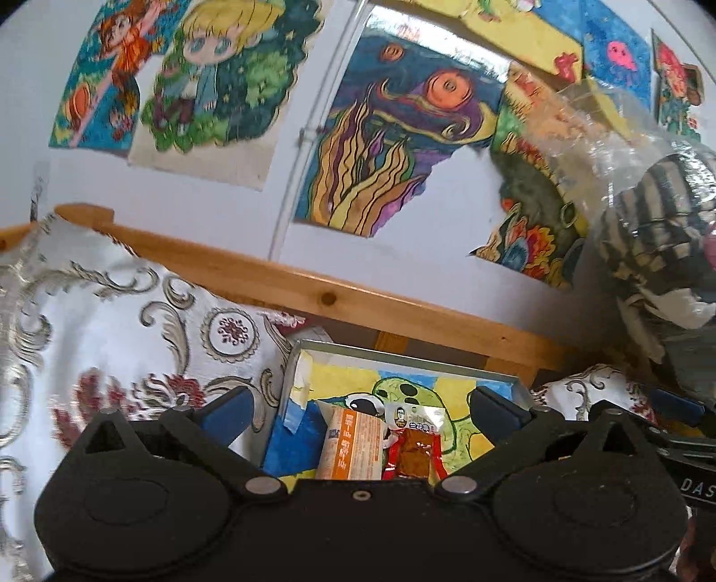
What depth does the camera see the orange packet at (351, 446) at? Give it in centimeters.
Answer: Approximately 28.3cm
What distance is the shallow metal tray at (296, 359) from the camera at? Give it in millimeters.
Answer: Approximately 413mm
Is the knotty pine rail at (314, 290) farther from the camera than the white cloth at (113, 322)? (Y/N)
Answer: Y
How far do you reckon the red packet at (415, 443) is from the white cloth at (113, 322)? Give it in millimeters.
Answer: Approximately 330mm
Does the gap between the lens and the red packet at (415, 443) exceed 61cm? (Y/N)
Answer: N
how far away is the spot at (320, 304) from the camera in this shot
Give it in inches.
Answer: Approximately 18.1in
